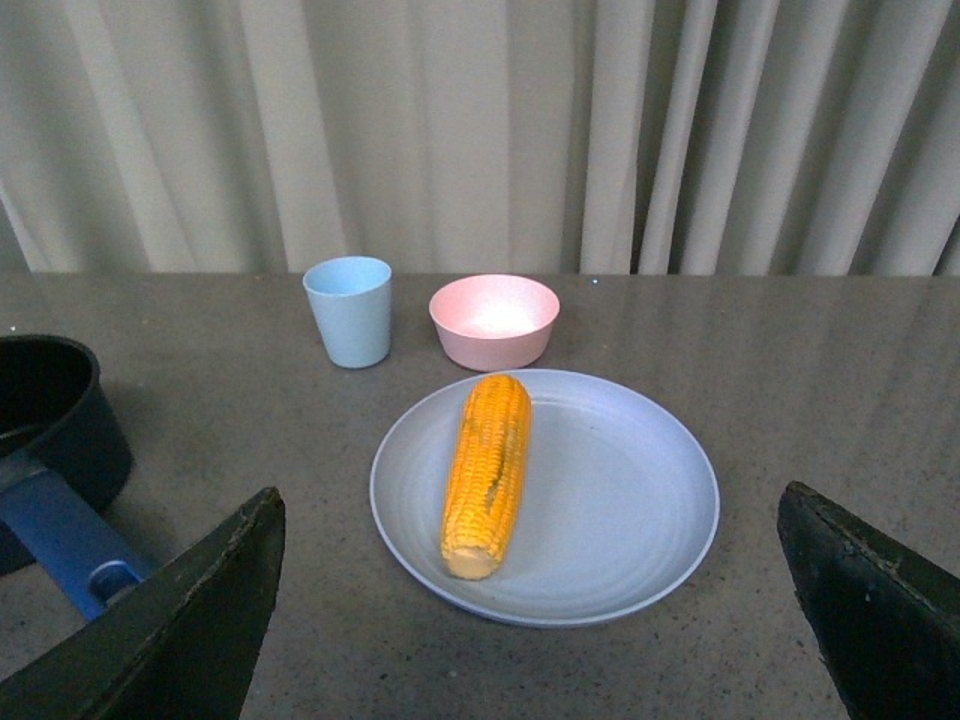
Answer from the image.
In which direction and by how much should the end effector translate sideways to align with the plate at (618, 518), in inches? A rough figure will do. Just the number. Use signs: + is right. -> +3
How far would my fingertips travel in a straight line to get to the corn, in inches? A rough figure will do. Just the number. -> 11
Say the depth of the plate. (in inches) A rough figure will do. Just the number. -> 15
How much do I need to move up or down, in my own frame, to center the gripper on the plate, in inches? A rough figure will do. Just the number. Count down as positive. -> +8
